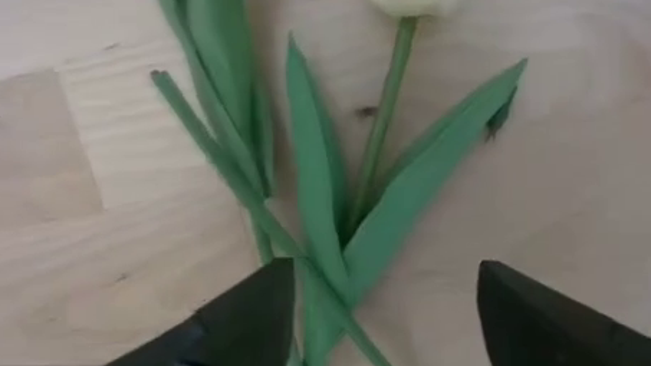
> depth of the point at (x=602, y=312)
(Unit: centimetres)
14.0 cm
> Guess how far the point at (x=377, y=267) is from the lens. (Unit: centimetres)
13.8 cm
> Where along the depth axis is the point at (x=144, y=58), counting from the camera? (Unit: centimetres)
14.6 cm
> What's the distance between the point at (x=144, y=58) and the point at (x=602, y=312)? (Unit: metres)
0.163 m
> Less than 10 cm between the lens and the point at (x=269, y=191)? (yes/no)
no
